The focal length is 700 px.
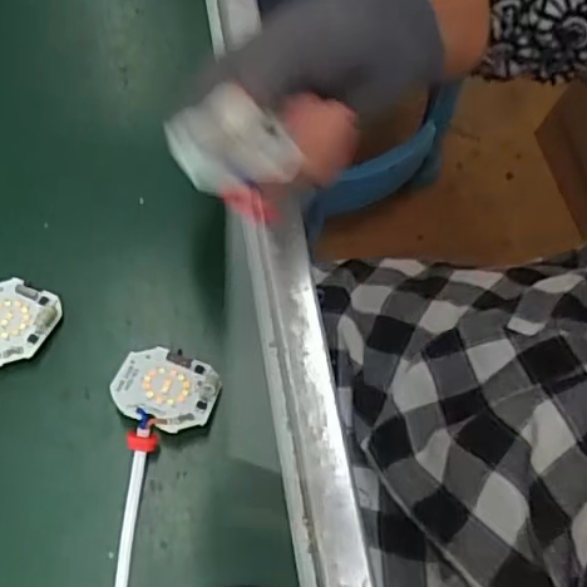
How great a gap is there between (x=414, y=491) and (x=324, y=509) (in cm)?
14.2

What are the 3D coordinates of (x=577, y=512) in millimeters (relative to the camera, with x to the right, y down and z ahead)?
(135, 106, 389)

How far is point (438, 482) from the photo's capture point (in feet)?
1.510

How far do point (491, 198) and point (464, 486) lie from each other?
3.212ft

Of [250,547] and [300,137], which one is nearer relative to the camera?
[300,137]

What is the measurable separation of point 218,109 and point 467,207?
1107mm

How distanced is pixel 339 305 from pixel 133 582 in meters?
0.276

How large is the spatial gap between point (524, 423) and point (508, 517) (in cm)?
5.5

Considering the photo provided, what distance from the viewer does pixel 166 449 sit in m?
0.335

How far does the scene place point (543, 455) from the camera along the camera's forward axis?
0.412 metres

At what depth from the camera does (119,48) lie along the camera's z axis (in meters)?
0.431

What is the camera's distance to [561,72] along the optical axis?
397 millimetres

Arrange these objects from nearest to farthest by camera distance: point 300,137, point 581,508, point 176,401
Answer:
point 300,137 < point 176,401 < point 581,508

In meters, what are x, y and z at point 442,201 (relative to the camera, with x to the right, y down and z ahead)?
(0.255, -0.167, 1.308)

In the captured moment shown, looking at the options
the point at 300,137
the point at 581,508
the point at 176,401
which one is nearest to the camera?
the point at 300,137

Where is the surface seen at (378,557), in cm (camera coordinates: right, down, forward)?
(5.0, 16.8, 48.5)

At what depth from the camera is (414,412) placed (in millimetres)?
489

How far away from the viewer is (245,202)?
274 mm

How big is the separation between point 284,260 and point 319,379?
6.6 cm

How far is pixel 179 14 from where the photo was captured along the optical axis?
667 mm

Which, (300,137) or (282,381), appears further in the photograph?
(282,381)

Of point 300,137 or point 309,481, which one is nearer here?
point 300,137

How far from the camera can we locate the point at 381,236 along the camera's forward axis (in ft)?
4.228
